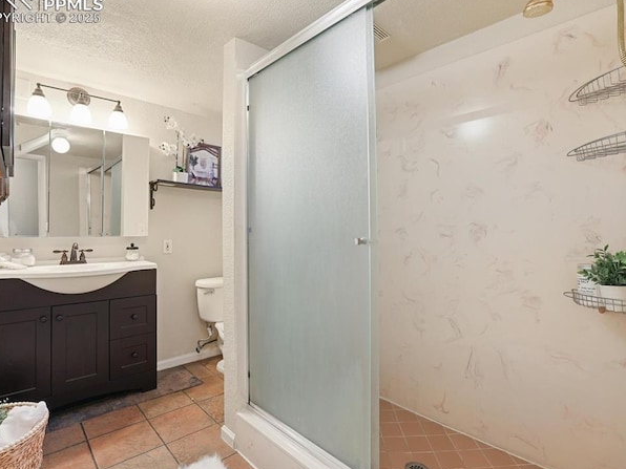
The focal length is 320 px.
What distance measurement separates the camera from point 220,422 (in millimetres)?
2044

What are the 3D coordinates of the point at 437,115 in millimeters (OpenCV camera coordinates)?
(772, -737, 2023)

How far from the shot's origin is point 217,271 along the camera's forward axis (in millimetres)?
3244

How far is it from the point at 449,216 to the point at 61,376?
8.64 feet

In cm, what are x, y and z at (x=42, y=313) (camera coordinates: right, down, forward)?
(-167, 49, 195)

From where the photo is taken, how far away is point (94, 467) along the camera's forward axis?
163 cm

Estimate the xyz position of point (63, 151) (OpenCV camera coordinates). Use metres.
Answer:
(-1.87, -0.62, 2.39)

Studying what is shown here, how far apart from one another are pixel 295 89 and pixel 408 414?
2.10m

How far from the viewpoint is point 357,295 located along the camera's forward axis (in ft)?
4.14

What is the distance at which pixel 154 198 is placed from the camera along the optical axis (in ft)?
9.21

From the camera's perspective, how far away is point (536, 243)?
166 cm

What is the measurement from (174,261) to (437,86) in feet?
8.31

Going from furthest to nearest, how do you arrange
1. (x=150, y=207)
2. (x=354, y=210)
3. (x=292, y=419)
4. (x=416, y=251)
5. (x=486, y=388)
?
(x=150, y=207)
(x=416, y=251)
(x=486, y=388)
(x=292, y=419)
(x=354, y=210)

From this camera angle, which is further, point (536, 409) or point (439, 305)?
point (439, 305)

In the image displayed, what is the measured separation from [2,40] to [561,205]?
2192 millimetres

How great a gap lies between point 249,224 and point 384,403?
1.59 meters

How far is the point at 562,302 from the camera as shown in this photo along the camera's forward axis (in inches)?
62.5

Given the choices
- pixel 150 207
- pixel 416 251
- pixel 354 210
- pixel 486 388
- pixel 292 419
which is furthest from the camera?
pixel 150 207

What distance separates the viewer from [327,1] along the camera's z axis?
1.60 m

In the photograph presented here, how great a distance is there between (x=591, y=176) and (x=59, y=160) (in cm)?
330

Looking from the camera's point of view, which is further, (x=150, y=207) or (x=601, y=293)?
(x=150, y=207)

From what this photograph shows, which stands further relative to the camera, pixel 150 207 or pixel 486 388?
pixel 150 207

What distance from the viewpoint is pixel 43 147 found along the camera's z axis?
2.31 m
